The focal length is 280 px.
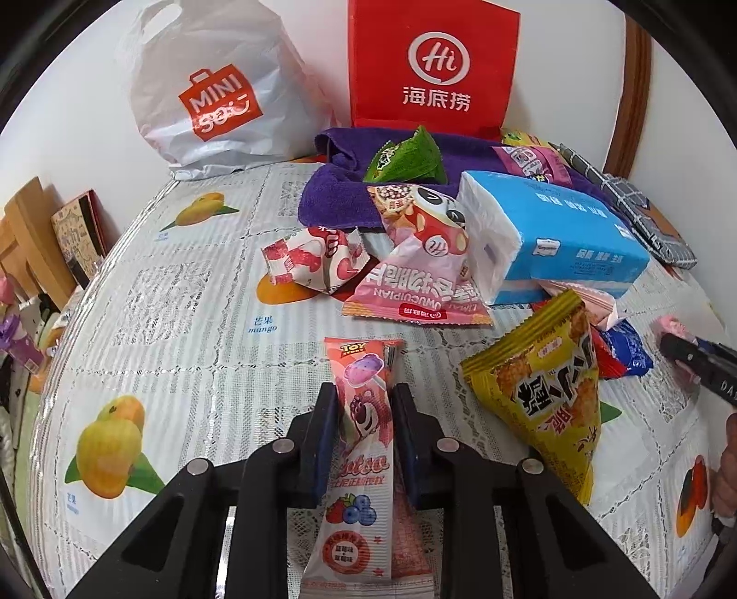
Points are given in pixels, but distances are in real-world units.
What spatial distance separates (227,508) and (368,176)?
0.279 metres

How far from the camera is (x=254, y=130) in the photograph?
270 millimetres

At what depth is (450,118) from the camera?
0.311 m

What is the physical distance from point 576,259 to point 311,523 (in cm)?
19.4

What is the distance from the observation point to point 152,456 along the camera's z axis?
0.320 ft

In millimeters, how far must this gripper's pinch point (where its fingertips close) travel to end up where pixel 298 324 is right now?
53

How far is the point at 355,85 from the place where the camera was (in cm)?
27.4

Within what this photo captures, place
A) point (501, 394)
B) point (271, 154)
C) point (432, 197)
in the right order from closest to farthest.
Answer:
1. point (501, 394)
2. point (432, 197)
3. point (271, 154)

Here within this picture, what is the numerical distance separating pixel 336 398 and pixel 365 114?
0.369 meters

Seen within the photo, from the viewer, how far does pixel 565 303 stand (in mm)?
83

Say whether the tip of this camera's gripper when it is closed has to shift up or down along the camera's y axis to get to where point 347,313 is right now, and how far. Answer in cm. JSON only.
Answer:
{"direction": "up", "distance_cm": 3.8}

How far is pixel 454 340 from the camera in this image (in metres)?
0.148

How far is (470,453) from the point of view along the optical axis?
7.1cm

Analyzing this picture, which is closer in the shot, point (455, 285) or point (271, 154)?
point (455, 285)

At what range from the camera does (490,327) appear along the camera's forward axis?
154mm

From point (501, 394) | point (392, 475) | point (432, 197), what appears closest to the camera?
point (392, 475)

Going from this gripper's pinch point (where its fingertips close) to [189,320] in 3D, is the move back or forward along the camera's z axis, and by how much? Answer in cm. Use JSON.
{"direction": "forward", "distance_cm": 2.2}

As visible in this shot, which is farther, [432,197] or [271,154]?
[271,154]

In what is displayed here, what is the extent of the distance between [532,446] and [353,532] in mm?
83

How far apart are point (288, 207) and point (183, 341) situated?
15.3 cm

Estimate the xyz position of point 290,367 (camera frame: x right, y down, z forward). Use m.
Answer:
(-0.036, 0.023, 0.136)

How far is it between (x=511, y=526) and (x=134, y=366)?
7.76 inches

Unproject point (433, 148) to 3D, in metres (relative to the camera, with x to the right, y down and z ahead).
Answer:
(0.067, -0.165, 0.231)

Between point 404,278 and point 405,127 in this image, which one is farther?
point 405,127

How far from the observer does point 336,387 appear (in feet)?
0.361

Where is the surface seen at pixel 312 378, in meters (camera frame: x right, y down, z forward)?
(-0.024, 0.028, 0.132)

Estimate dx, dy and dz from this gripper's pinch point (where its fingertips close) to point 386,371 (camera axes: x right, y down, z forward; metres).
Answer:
(0.010, -0.014, -0.017)
